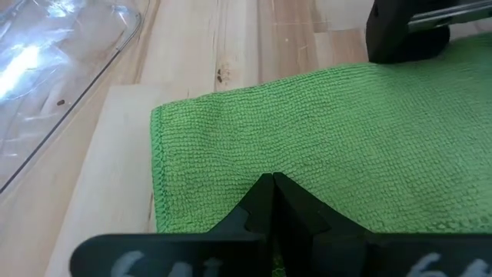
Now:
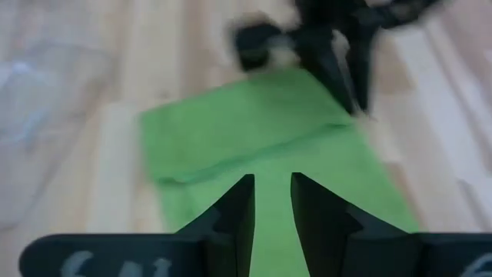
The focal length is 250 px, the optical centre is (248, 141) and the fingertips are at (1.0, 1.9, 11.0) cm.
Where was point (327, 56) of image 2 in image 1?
out of view
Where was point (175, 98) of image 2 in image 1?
[239, 84]
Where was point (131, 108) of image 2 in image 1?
[160, 94]
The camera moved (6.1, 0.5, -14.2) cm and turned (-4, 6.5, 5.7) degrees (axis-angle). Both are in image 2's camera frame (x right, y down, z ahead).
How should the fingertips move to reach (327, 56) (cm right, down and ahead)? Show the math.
In image 1: out of view, so can't triangulate
Estimated depth ≈ 21.4 cm
Right of the camera = (x - centre x) * depth / focal length = (327 - 248) * 21.4 / 250 = 6.8 cm
Down from the camera = (y - centre y) * depth / focal length = (56 - 141) * 21.4 / 250 = -7.3 cm
From the fingertips = (right, down, depth) - fingertips = (6.8, -7.3, 21.4) - (1.0, 1.9, 11.0) = (5.8, -9.2, 10.4) cm
Between the fingers? no
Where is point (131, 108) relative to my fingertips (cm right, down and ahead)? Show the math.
In image 1: (160, 94)
Lens distortion: small
Without the rotation = (160, 94) rotated by (4, -6.5, -5.7) degrees = (120, 84)
Shift in y = 84 - 108 = -24 px
Pixels from centre = 84 - 141 = -57 px
Depth = (focal length * move down - pixels from centre * move ahead) / shift = (250 * 0.5 - (-57) * (-14.2)) / (-24) = (125 - 809.4) / (-24) = -684.4 / (-24) = 28.5 cm
Right of the camera ≈ -13.5 cm
Down from the camera ≈ -3.8 cm
From the fingertips = (right, down, depth) - fingertips = (-13.5, -3.8, 28.5) - (1.0, 1.9, 11.0) = (-14.5, -5.7, 17.5) cm
Between the fingers? no
